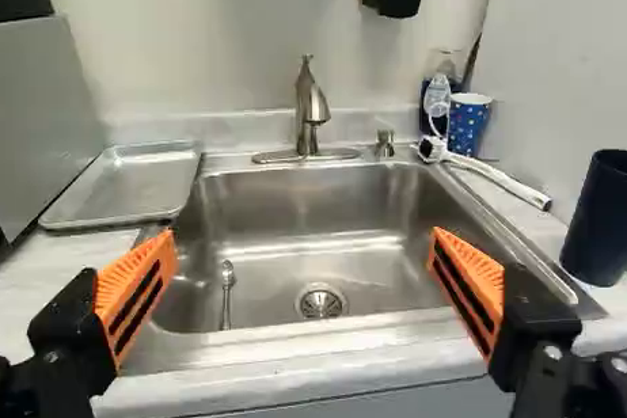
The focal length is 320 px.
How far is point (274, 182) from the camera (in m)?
0.753
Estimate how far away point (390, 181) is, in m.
0.781
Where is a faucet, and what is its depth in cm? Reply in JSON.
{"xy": [311, 110], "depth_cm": 53.2}
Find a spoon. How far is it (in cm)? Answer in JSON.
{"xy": [227, 284], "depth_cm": 69.7}
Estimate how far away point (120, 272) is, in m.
0.138
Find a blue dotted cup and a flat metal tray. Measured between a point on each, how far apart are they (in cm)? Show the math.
Blue dotted cup: pixel (467, 128), depth ≈ 72.5 cm
Flat metal tray: pixel (126, 186), depth ≈ 68.7 cm
Offset across the image ≈ 75.3 cm
Depth offset = 72.5 − 68.7 = 3.8 cm
Distance = √(offset across the image² + depth offset²) = √(75.3² + 3.8²) = 75.4 cm
